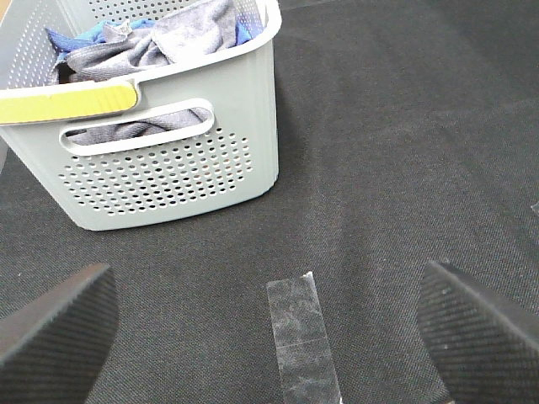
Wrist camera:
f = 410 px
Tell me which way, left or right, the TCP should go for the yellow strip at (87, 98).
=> Left.
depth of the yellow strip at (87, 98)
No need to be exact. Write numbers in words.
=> Thirty centimetres.
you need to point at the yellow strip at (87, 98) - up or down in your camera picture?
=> Up.
